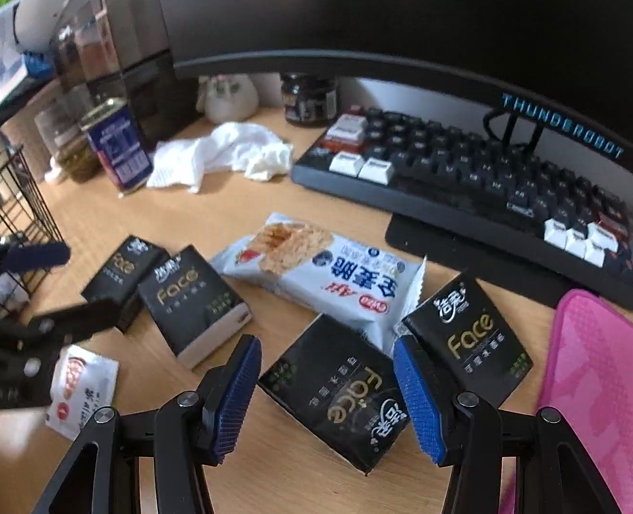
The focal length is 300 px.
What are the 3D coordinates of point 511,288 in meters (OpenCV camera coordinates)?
(0.120, 0.019, 0.155)

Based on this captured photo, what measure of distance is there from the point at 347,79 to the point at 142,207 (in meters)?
0.256

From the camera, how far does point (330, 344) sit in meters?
0.127

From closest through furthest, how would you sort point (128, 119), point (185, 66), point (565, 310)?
point (565, 310) < point (185, 66) < point (128, 119)

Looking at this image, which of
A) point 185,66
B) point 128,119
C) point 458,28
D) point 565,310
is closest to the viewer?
point 458,28

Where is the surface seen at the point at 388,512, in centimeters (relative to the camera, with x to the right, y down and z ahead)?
(3.0, 11.1, 9.1)

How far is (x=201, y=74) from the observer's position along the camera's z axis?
0.185 m

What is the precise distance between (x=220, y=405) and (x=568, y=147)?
0.317 meters

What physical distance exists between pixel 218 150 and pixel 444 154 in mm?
200

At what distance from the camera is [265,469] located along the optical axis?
10.9 cm

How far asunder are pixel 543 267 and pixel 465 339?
4.10 inches

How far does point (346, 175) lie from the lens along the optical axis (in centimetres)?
20.9

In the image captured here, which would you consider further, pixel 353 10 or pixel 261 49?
pixel 261 49

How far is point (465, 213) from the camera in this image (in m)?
0.174

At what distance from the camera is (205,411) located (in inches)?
2.76

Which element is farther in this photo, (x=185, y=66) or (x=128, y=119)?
(x=128, y=119)

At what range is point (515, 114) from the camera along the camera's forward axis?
0.109m

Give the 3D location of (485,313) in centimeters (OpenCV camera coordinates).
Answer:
(7.8, 2.6, 12.0)

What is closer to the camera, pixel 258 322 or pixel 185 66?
pixel 258 322

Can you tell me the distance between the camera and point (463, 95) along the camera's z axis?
11.8 cm

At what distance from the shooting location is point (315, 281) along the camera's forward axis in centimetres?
14.6

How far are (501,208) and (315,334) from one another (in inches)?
5.76

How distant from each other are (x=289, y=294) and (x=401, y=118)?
0.621 ft
